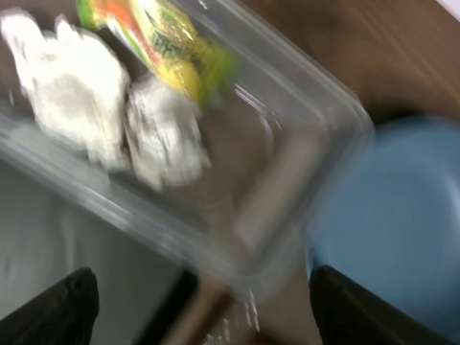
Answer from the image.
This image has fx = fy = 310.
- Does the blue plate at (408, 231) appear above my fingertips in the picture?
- Yes.
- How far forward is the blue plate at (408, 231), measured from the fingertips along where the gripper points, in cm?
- About 18.2 cm.
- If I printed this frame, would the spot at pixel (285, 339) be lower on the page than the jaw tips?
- Yes.
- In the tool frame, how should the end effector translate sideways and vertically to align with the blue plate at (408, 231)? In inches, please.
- The alignment correction needed for the blue plate at (408, 231) in the end effector's frame is 8.2 in right and 4.6 in down.
